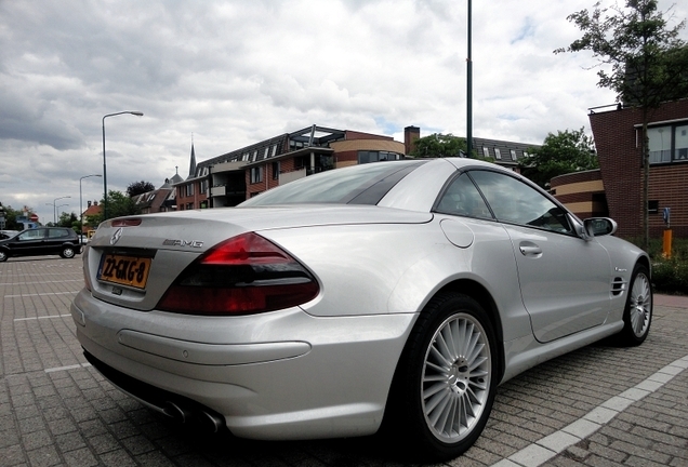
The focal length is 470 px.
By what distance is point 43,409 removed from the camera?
282cm

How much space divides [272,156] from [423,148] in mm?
16817

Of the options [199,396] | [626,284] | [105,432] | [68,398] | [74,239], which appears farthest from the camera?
[74,239]

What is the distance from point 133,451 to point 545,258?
2.46 m

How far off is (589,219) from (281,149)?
48888mm

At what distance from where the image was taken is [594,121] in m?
23.4

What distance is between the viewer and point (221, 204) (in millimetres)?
59844

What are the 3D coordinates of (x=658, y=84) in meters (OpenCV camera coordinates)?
(7.51, -3.55, 11.22)

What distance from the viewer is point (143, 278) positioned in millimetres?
1939

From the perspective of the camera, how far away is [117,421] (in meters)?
2.60

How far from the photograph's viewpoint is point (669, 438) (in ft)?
7.63

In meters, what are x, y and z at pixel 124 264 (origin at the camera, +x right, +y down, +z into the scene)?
(-0.98, 0.14, 2.11)

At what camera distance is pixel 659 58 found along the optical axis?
10.9m

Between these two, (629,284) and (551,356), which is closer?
(551,356)

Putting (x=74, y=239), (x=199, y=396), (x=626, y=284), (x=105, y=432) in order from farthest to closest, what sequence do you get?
(x=74, y=239) > (x=626, y=284) > (x=105, y=432) > (x=199, y=396)

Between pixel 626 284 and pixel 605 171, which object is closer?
pixel 626 284

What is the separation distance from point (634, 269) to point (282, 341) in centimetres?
355

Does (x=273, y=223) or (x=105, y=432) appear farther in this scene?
(x=105, y=432)

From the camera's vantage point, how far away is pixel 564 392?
2.97 metres

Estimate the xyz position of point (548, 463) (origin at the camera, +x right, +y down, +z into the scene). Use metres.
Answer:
(0.90, 1.01, 2.07)

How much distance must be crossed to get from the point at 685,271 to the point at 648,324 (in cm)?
441

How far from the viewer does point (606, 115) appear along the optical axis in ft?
75.5

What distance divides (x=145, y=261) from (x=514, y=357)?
1912 mm
